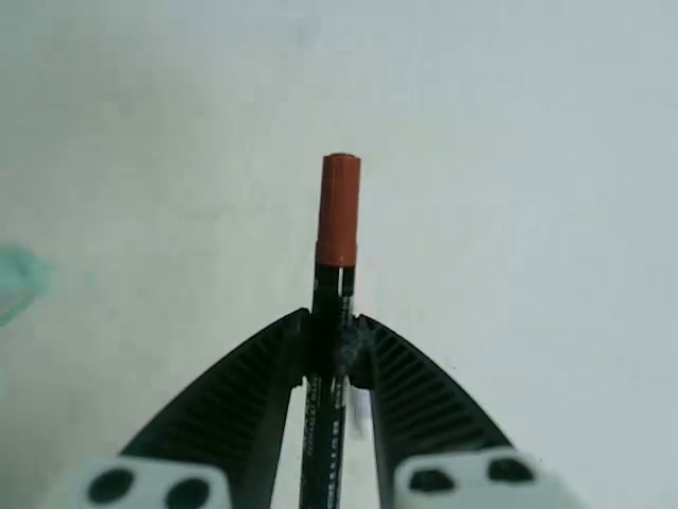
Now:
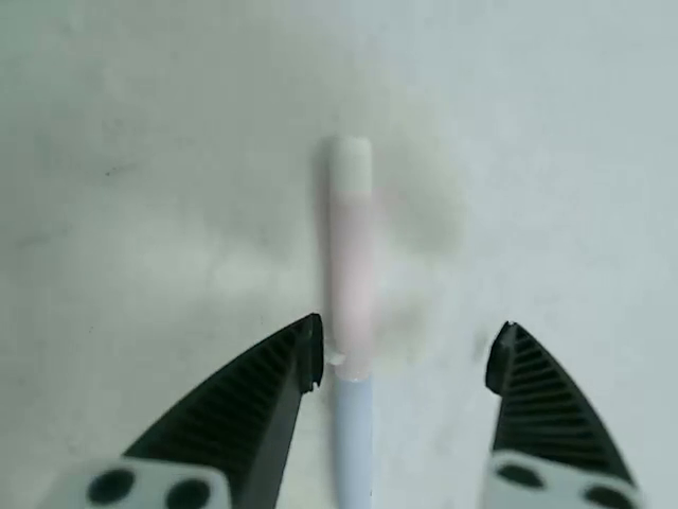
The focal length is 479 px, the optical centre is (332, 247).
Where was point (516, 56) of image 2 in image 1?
[409, 125]
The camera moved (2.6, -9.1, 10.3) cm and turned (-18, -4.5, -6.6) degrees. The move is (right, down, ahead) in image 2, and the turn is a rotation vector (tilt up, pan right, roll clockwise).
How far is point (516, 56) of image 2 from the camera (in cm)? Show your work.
Same point in image 1: (409, 125)
Lens distortion: small
Without the rotation = (409, 125) rotated by (18, 4.5, 6.6) degrees = (488, -45)
Shift in y = -45 - 56 = -101 px
Pixels from centre = -45 - 247 = -292 px
Depth = (focal length · move down - pixels from centre · move ahead) / shift = (479 · (-9.1) - (-292) · 10.3) / (-101) = (-4358.9 - (-3007.6)) / (-101) = -1351.3 / (-101) = 13.4 cm
